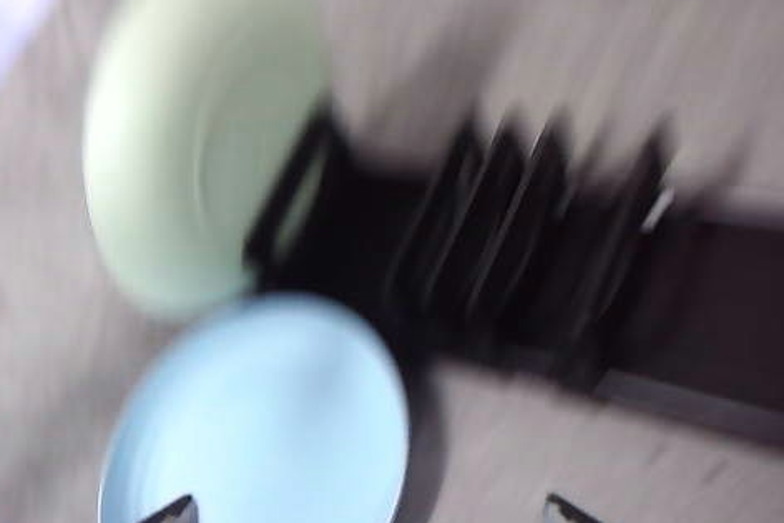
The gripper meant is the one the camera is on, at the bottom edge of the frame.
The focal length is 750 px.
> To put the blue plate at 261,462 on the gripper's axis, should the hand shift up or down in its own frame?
down
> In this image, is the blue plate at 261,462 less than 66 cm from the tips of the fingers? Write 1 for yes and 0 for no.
1
